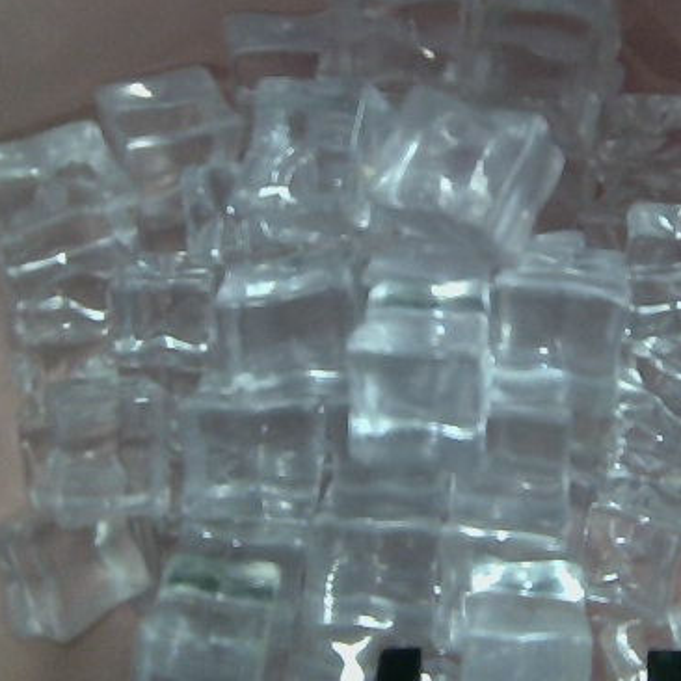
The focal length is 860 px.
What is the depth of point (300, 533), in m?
0.161
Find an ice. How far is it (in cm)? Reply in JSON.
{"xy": [62, 577], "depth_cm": 17.5}
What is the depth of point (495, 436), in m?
0.155
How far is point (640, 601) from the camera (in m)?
0.172
